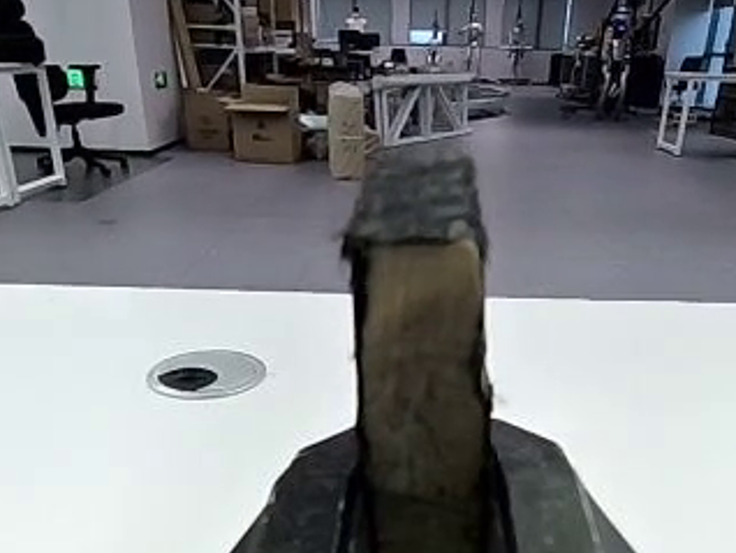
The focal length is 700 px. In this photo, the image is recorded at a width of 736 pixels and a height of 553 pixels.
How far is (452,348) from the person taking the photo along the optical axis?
0.227ft

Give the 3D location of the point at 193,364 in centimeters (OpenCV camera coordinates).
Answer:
(-8.9, 4.6, 36.6)

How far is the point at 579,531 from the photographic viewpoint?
0.063 meters

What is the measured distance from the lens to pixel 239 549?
2.66 inches

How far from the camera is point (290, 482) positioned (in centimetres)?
7.6

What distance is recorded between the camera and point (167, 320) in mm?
423

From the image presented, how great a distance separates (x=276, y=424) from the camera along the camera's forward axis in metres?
0.304

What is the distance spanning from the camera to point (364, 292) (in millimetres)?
70

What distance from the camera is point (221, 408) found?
32.0cm

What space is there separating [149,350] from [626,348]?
0.843 ft

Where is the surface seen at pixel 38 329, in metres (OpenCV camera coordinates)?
(-0.184, 0.032, 0.416)

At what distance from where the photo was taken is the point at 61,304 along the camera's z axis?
1.483 feet

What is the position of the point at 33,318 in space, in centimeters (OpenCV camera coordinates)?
(-19.3, 2.6, 43.2)
